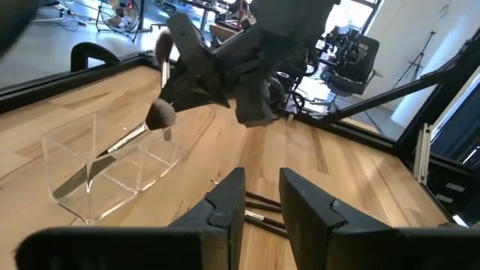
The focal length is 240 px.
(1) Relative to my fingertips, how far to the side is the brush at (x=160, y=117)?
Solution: It's 93 millimeters left.
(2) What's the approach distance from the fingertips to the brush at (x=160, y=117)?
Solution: Approximately 144 millimeters.
